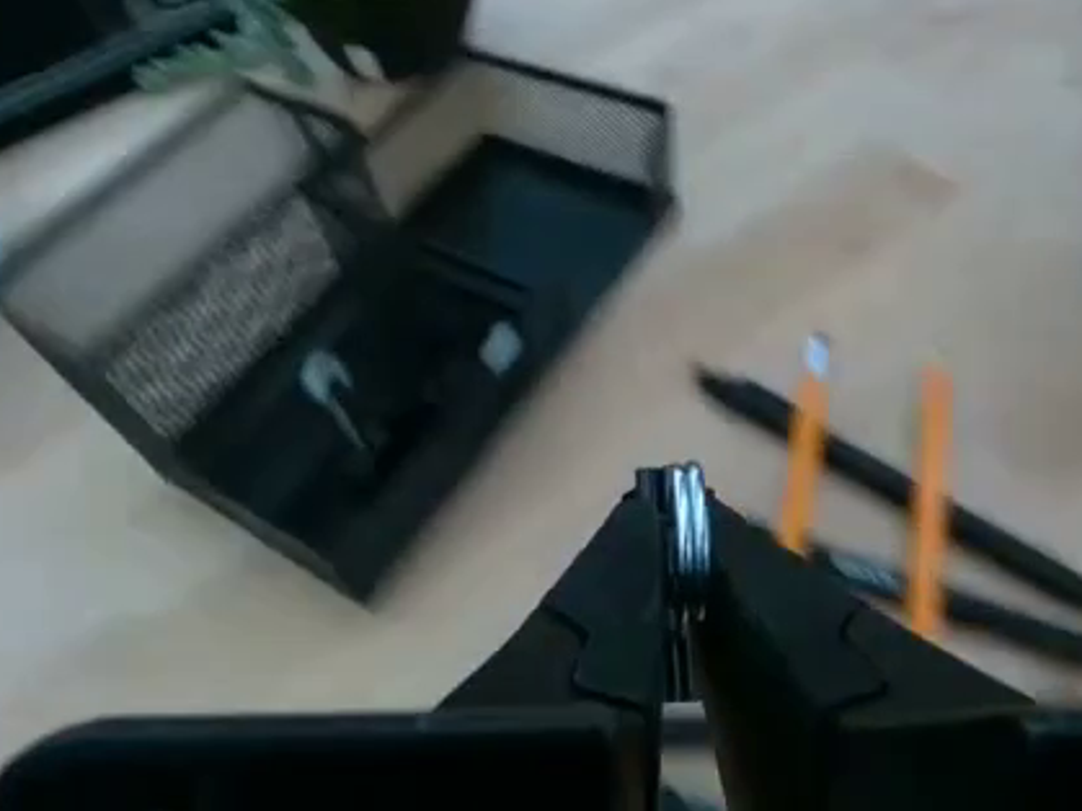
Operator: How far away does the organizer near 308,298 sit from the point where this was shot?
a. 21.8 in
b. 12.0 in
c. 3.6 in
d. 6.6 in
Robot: b. 12.0 in
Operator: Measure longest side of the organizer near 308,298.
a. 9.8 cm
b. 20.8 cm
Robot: b. 20.8 cm
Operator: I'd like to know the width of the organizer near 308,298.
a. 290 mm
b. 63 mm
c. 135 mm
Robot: c. 135 mm
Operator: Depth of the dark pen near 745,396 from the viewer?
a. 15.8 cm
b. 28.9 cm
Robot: b. 28.9 cm
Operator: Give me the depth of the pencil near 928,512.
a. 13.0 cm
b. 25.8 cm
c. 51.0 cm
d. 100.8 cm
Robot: b. 25.8 cm
